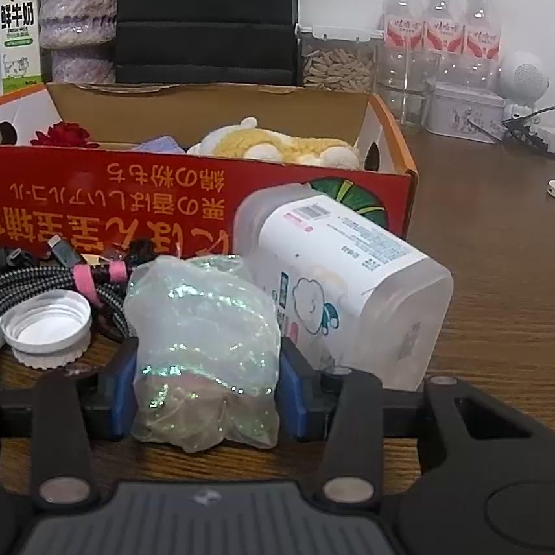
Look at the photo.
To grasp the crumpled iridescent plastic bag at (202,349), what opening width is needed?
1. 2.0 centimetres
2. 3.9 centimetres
2.
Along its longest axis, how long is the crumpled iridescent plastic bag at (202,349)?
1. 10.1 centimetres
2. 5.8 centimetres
2.
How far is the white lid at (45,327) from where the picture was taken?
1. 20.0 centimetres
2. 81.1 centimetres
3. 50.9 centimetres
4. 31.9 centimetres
1.
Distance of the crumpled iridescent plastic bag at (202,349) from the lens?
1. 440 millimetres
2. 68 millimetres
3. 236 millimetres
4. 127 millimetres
4.
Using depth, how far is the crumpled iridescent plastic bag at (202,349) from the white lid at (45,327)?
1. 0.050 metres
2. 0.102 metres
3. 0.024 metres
2.
